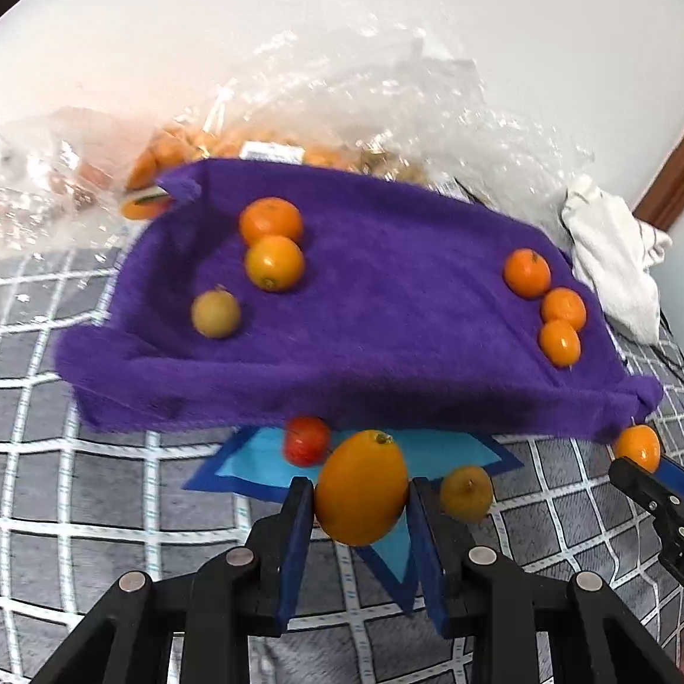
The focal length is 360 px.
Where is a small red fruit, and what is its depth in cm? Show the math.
Pixel: (307, 434)
Opposite edges: (304, 466), (309, 417)
Apparent span = sqrt((309 - 304)**2 + (466 - 417)**2) = 49 px
Physical span ~ 2.1 cm
Depth = focal length * physical span / apparent span = 360 * 2.1 / 49 = 15.4 cm
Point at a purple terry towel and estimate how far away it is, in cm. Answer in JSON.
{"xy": [402, 325], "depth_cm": 22.2}
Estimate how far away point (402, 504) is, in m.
0.113
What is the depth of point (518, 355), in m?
0.242
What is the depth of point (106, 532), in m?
0.117
